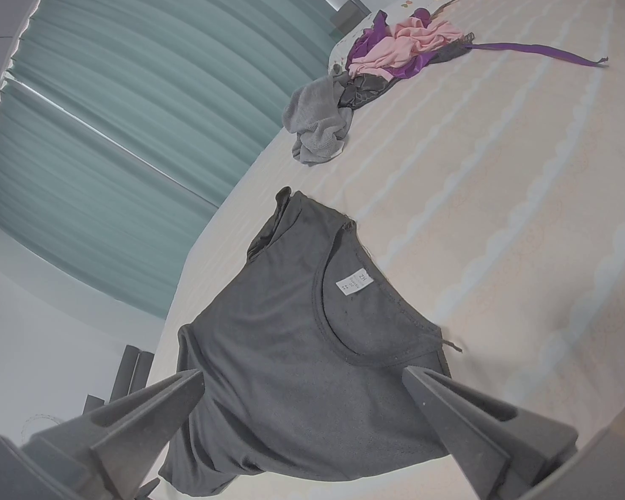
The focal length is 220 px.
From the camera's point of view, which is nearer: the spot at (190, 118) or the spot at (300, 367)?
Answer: the spot at (300, 367)
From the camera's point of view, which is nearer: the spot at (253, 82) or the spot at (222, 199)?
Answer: the spot at (253, 82)
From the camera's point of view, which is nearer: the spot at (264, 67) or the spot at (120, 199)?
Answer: the spot at (264, 67)
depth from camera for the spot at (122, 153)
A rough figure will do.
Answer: 4 feet
